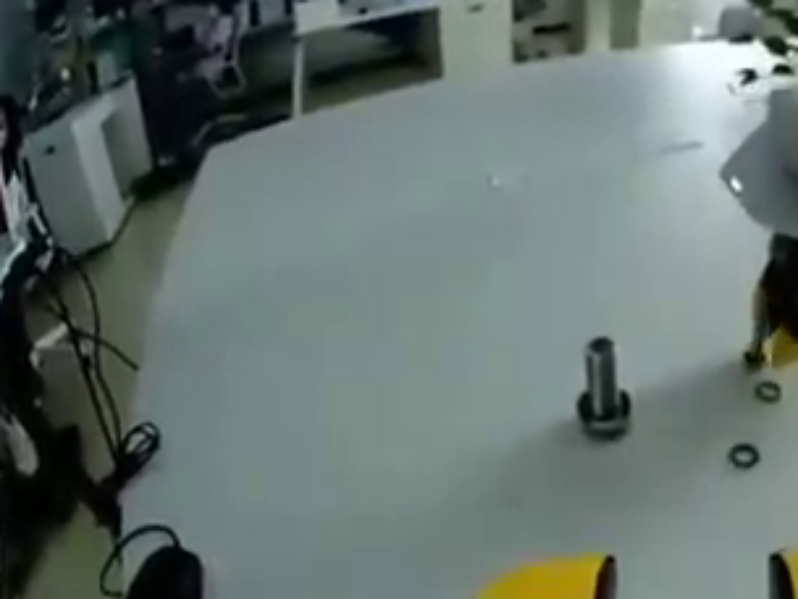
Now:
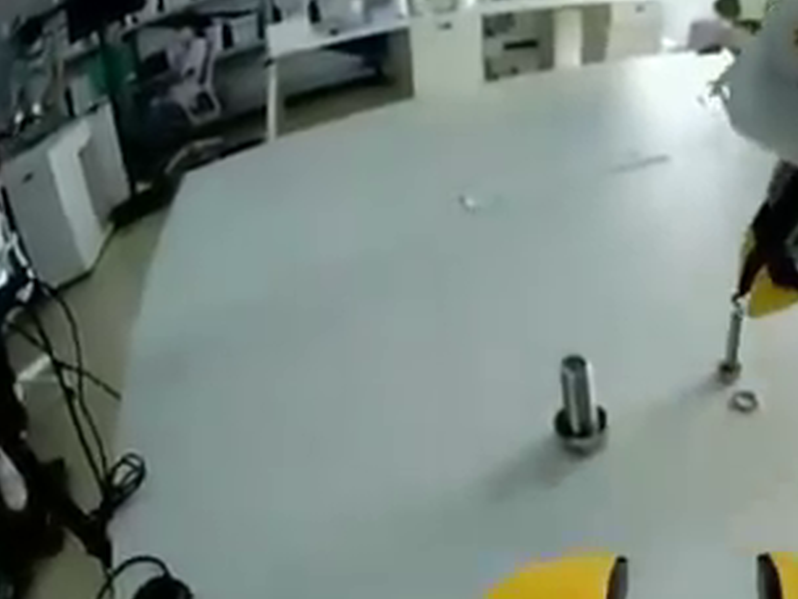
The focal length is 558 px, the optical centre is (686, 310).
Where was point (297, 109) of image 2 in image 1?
[324, 86]
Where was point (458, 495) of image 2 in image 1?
[475, 476]
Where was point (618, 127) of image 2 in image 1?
[647, 113]
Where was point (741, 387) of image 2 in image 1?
[765, 377]
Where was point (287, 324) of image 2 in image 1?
[308, 299]
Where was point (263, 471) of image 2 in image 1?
[279, 446]
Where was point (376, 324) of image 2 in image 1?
[398, 302]
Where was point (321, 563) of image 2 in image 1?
[334, 540]
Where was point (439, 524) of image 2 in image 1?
[455, 504]
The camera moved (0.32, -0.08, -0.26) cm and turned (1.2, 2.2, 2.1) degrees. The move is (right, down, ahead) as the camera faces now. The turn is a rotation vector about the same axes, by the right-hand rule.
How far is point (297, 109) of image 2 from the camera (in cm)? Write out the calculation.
Match in image 1: (324, 86)
Lens distortion: too large to triangulate
Estimated depth: about 367.2 cm
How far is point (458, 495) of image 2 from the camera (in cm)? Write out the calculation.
Match in image 1: (475, 476)
Lens distortion: too large to triangulate
Estimated depth: about 30.4 cm
